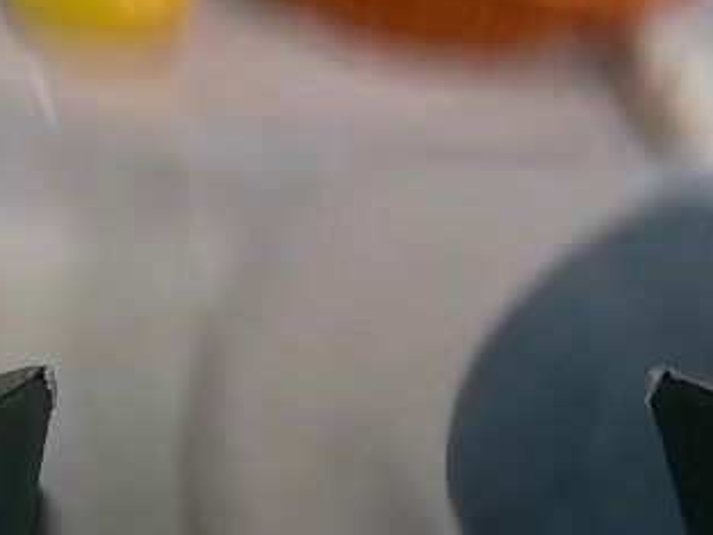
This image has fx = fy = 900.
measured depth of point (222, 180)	9 in
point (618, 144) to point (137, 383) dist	10 in
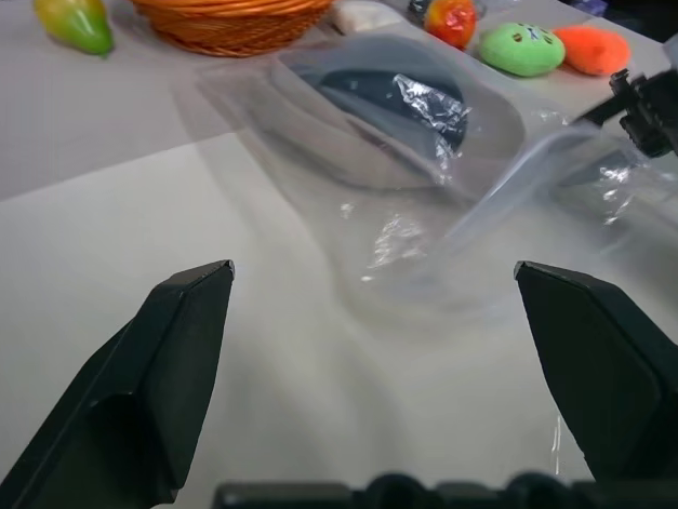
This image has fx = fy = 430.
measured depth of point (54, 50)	16 in
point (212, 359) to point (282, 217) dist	8 in
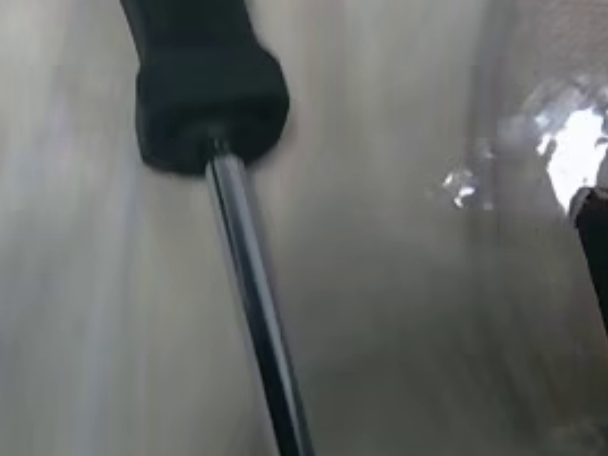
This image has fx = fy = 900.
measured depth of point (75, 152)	5 in
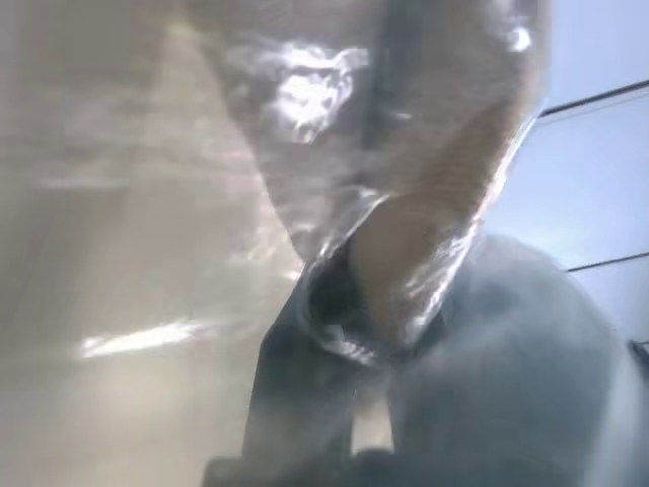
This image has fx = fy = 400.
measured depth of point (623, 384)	3 in
